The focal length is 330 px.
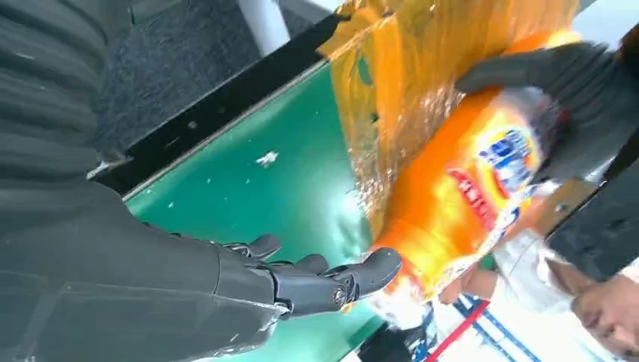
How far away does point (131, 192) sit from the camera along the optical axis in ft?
0.567

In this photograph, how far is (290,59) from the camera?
0.191m

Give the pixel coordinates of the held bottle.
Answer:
(467, 181)
